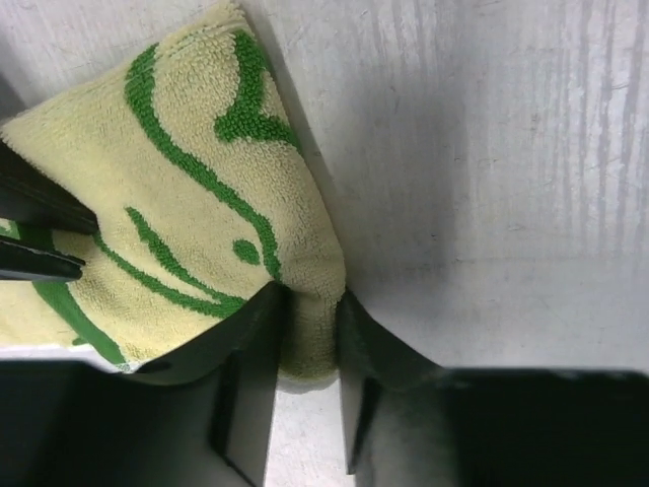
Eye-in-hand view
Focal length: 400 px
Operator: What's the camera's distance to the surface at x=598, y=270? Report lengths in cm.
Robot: 11.4
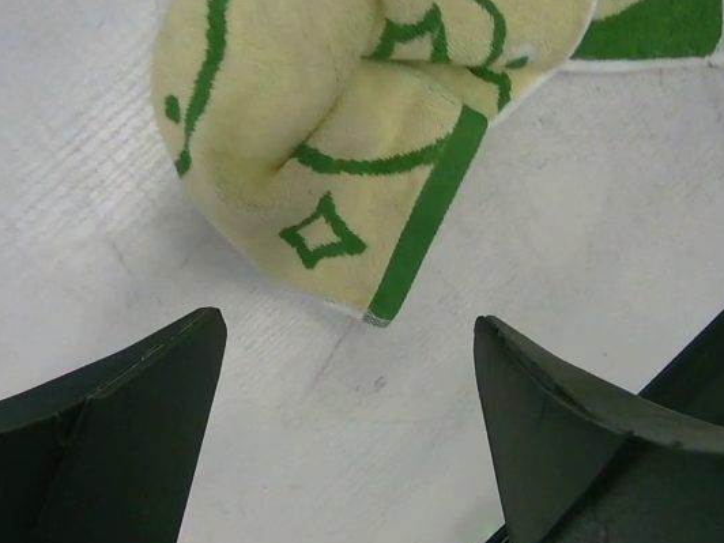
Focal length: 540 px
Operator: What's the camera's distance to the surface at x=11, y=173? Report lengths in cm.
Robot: 22.7
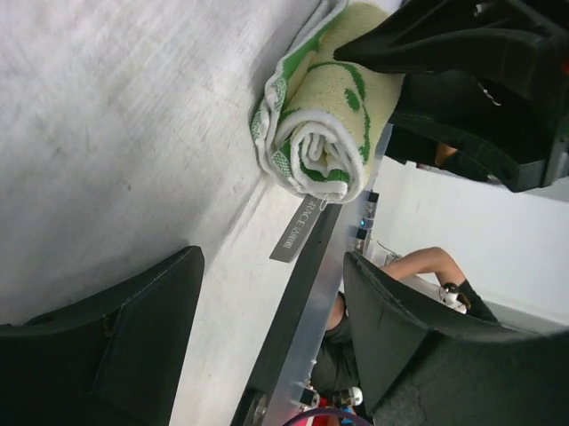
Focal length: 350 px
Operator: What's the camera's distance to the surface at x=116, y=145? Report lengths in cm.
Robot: 9.5
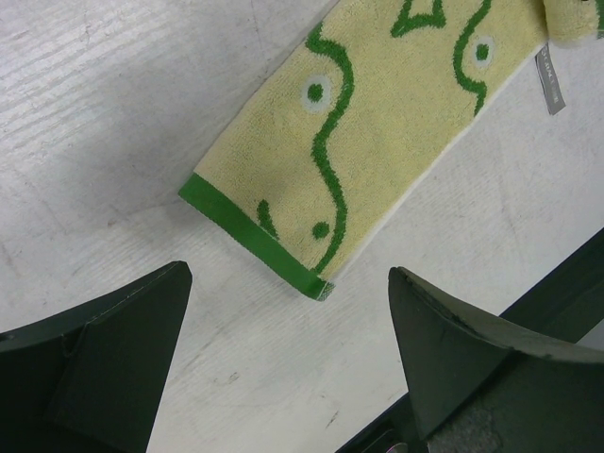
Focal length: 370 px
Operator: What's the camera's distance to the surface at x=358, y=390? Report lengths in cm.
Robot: 30.4
